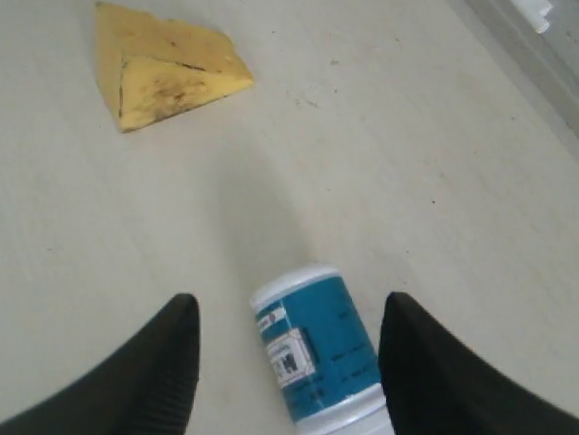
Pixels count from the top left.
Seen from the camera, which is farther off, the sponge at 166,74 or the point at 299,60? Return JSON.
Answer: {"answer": "point at 299,60"}
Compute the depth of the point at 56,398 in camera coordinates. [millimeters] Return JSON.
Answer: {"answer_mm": 73}
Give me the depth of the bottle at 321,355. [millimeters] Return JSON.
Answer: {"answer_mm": 167}
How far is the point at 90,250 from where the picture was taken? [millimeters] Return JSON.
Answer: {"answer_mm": 206}
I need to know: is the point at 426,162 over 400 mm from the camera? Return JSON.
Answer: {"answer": false}
